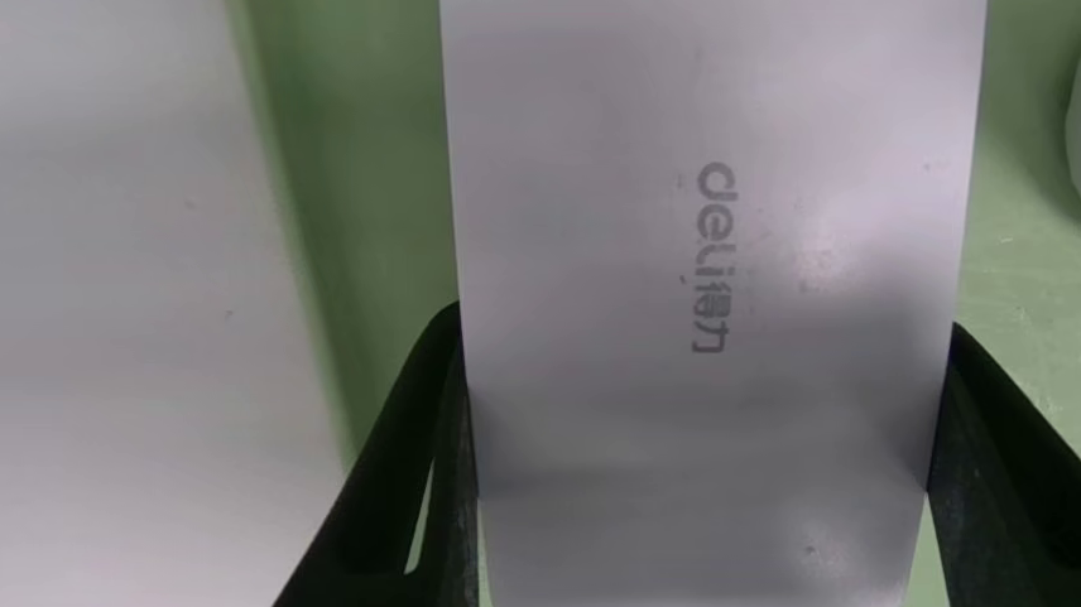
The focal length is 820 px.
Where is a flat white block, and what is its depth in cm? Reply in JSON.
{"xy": [706, 82], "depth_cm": 9.9}
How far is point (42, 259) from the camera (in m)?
0.139
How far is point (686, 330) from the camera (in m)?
0.109
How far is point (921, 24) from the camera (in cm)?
9.7
